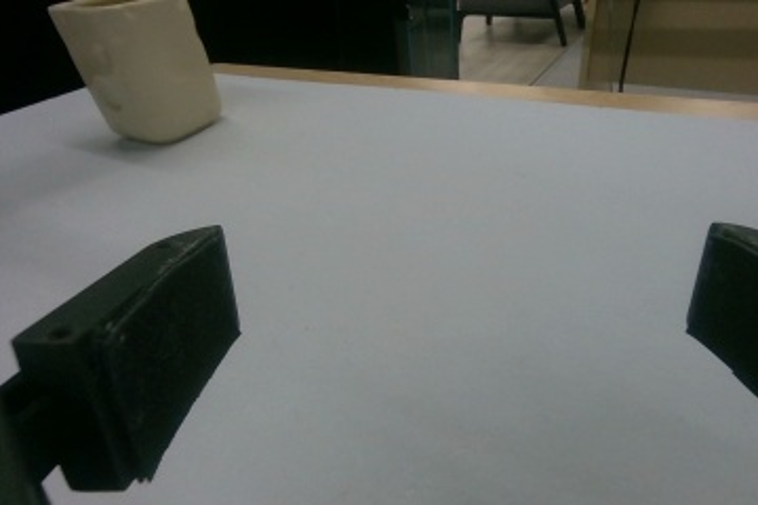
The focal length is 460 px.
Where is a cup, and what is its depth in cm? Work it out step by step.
Position in the image: (133, 43)
Endpoints: (85, 83), (200, 42)
Apparent span = √((200 − 85)² + (83 − 42)²) = 122 px
Real span ≈ 9.8 cm
Depth = focal length × real span / apparent span = 460 × 9.8 / 122 = 37.0 cm
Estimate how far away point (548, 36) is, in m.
3.39
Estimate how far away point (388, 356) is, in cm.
19.3
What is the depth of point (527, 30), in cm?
361.2
